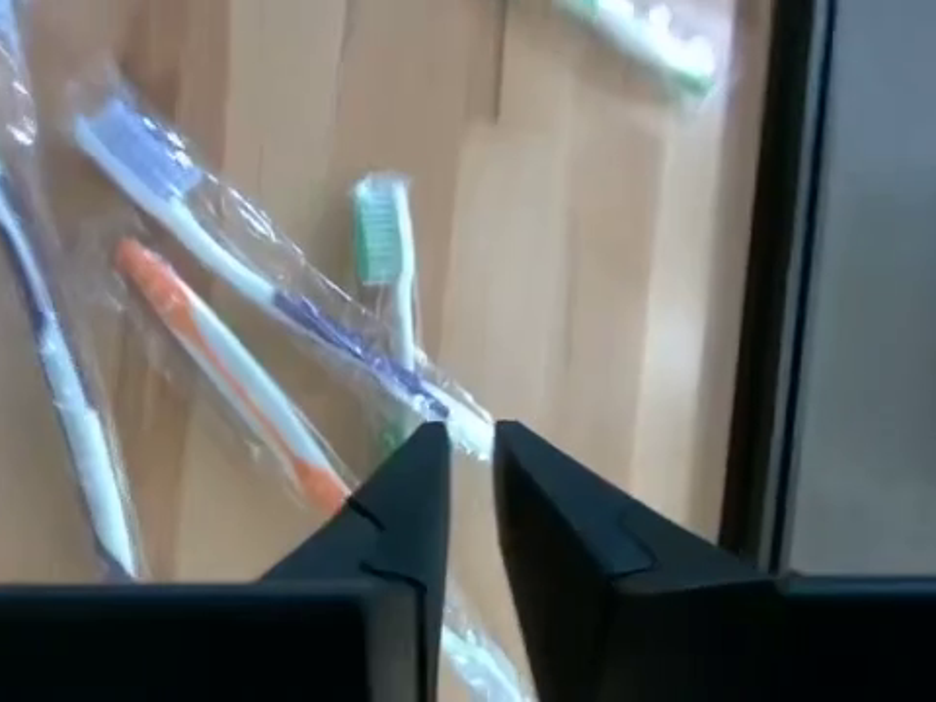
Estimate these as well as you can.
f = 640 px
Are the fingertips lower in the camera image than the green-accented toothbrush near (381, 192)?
Yes.
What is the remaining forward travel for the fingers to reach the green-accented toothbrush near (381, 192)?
About 10.2 cm, forward only.
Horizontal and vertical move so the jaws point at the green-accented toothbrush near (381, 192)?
Correction is 2.4 cm left and 3.1 cm up.
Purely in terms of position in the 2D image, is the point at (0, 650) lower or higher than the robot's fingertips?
In the 2D image, the point at (0, 650) appears lower than the robot's fingertips.
